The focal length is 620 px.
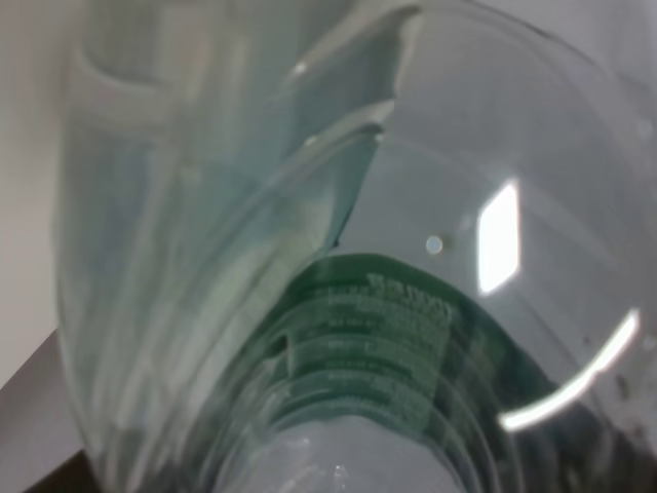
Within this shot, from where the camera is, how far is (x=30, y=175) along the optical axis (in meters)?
0.268

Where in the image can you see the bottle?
[389, 340]

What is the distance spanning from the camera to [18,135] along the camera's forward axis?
24.6cm

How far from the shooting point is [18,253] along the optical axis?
290 millimetres

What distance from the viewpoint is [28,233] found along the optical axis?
0.289 metres

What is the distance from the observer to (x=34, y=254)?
0.302 meters

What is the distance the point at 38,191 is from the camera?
0.280 meters

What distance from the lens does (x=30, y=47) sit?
227 millimetres

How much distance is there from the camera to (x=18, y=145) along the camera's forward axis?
0.819ft
